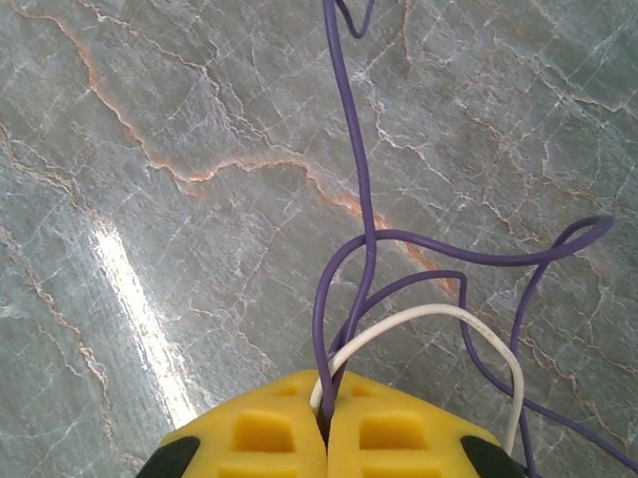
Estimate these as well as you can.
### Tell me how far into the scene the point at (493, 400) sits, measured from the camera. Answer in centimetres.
The depth is 13.8 cm.

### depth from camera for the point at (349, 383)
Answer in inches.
The camera is 3.3 in from the point at (349, 383).

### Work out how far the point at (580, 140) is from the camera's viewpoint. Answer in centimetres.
About 15.0 cm.

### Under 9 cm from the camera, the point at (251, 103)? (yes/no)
no

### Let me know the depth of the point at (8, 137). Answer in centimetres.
I'd estimate 16.1 cm.

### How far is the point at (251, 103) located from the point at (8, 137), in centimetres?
Estimated: 9.6 cm.

